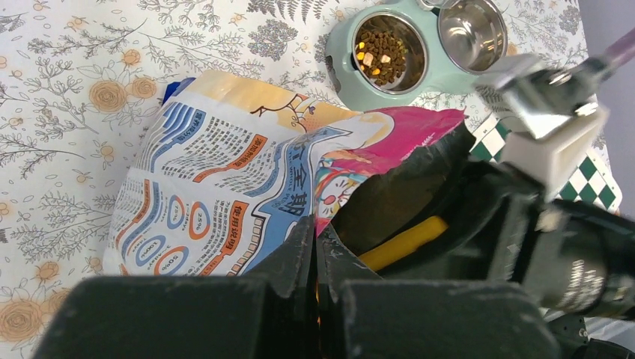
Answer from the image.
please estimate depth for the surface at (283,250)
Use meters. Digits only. 0.100
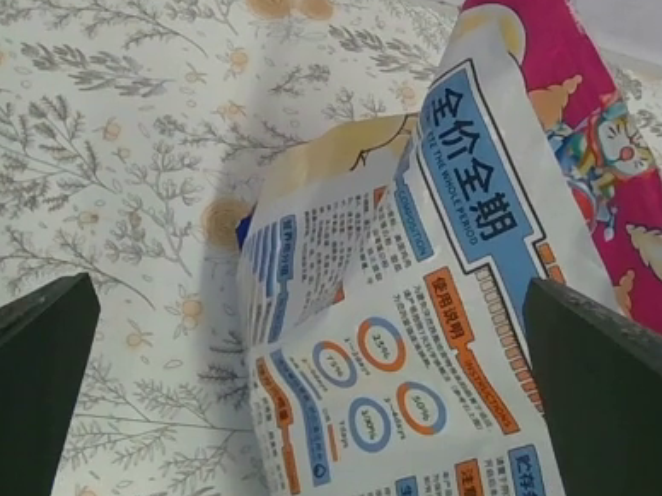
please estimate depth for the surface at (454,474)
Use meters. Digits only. 0.298
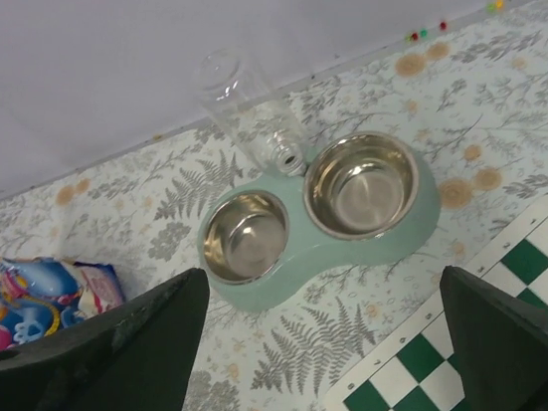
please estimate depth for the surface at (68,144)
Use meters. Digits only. 0.762
